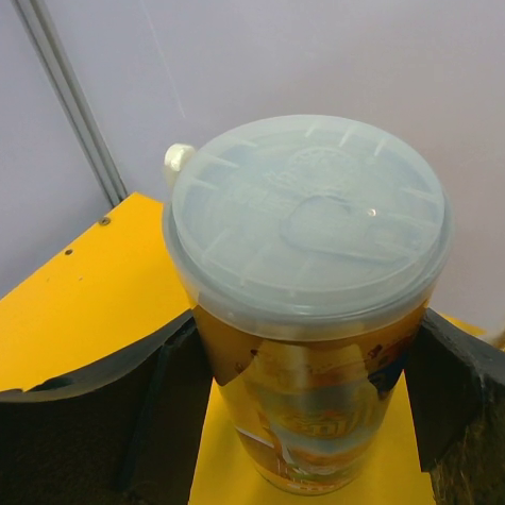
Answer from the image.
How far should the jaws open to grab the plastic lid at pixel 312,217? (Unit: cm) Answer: I'd say 6 cm.
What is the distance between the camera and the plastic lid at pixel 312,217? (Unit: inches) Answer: The depth is 3 in.
